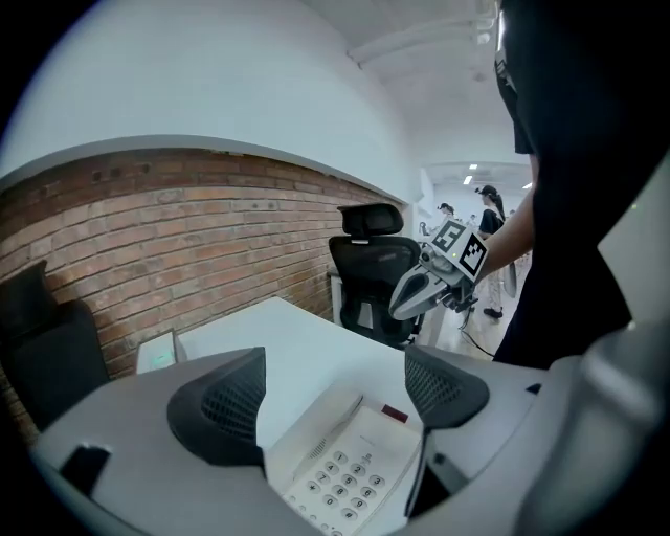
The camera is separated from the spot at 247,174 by 61.1 centimeters.
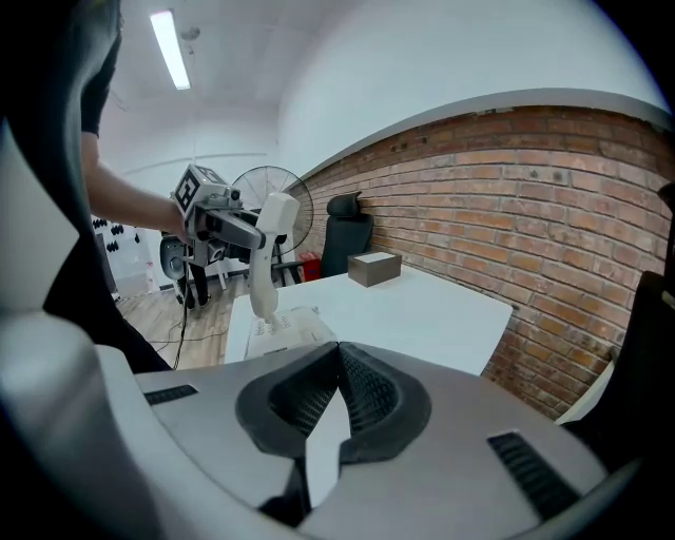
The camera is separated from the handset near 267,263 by 23.8 centimeters.
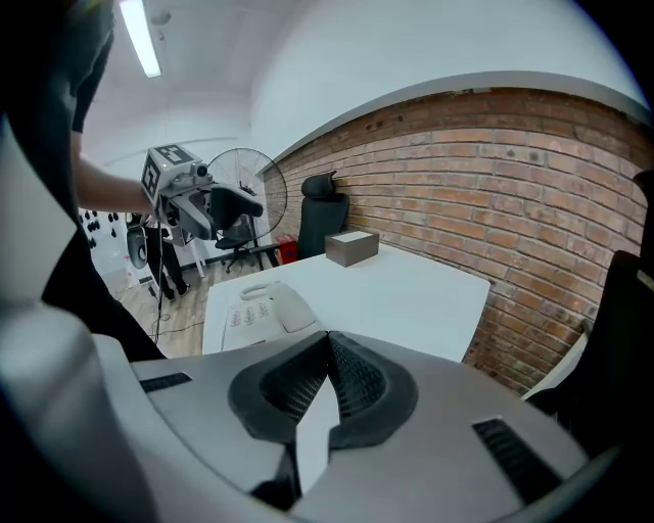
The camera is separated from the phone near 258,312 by 30.3 centimeters.
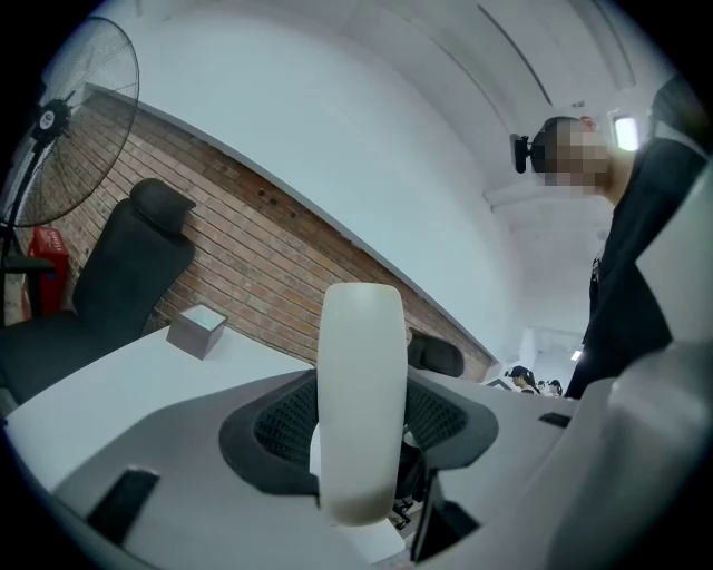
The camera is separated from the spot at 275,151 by 60.7 centimeters.
